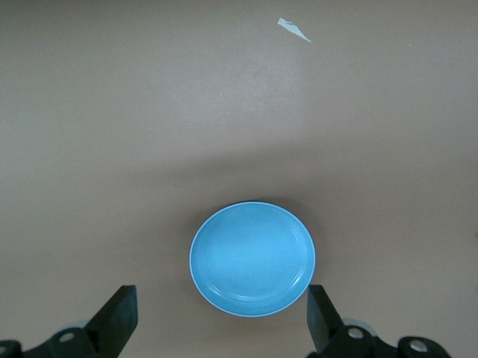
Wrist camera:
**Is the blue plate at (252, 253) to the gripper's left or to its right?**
right

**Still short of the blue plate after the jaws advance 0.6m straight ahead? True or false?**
False.

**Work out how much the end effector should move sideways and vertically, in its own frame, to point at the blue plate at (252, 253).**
Right by 0.029m / down by 0.083m.

